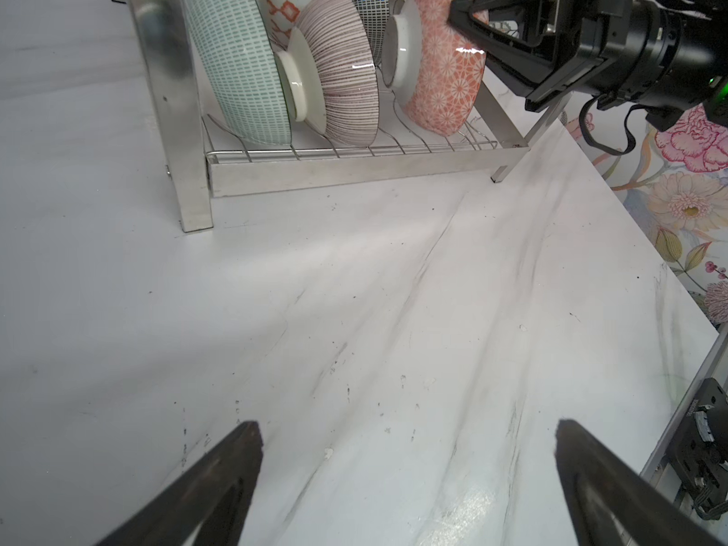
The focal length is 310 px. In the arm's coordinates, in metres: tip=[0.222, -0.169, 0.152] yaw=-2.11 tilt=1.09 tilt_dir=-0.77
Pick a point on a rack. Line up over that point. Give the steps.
Rack: at (215, 167)
Where the gripper would land: (318, 462)
Offset right in the picture ≈ -0.100 m
Offset up in the picture ≈ 0.146 m
Picture right, in the arm's axes = (cos(yaw), sin(yaw)) = (cos(-2.11), sin(-2.11)) = (-0.513, -0.858)
Picture up, in the arm's axes = (-sin(yaw), cos(yaw)) = (0.858, -0.513)
Move = offset right · picture right + offset up · picture up = -0.100 · (-0.513, -0.858) + 0.146 · (0.858, -0.513) = (0.177, 0.011) m
New position = tip + move = (0.222, -0.169) + (0.177, 0.011) = (0.399, -0.158) m
Distance to move = √(0.177² + 0.011²) = 0.177 m
Lined up before the move (within 0.02 m)? 0.177 ≥ 0.02, so no
